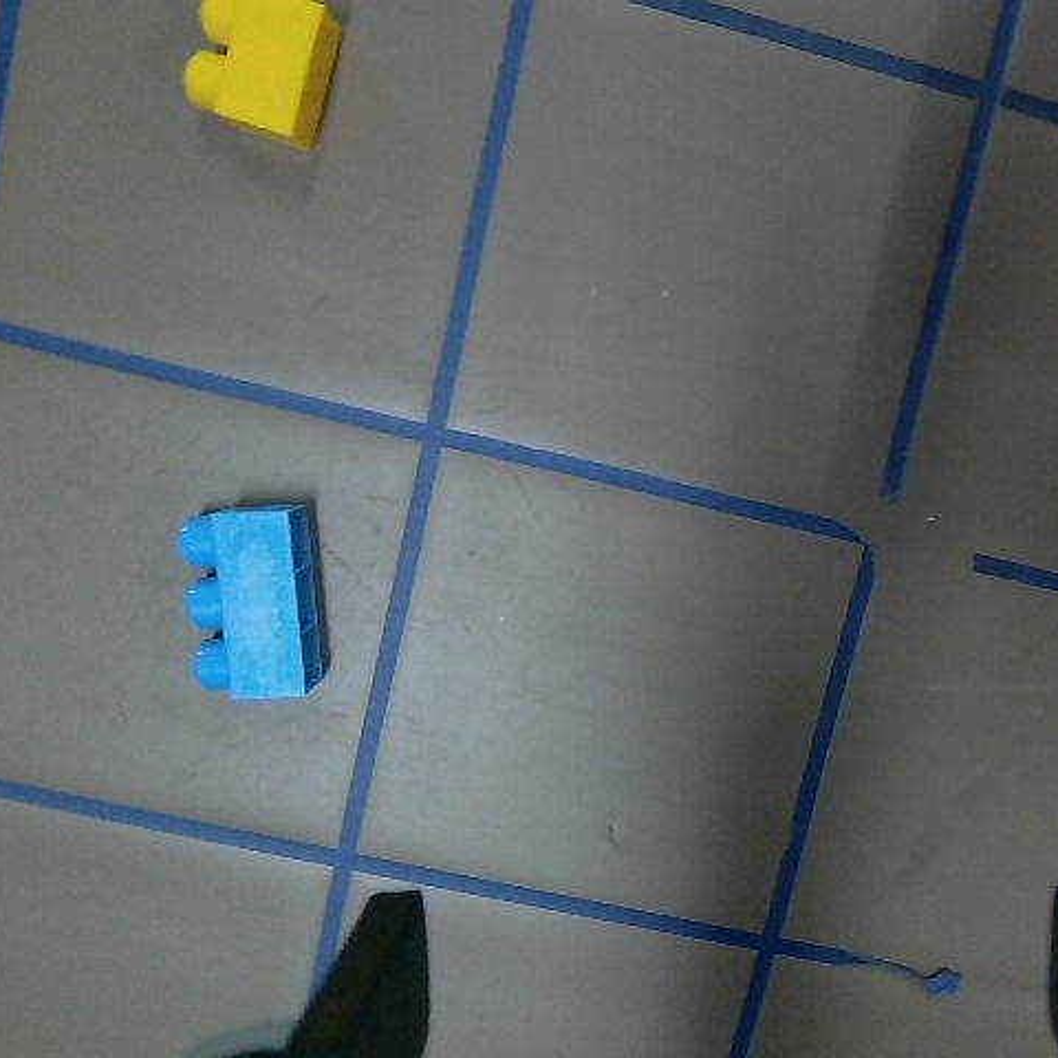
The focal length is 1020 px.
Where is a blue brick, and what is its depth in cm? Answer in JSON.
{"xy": [254, 600], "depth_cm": 50.5}
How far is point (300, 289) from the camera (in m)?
0.517
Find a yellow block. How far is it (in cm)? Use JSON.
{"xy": [270, 76], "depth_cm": 47.4}
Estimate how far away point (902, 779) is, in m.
0.572
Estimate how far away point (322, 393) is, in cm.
52.4
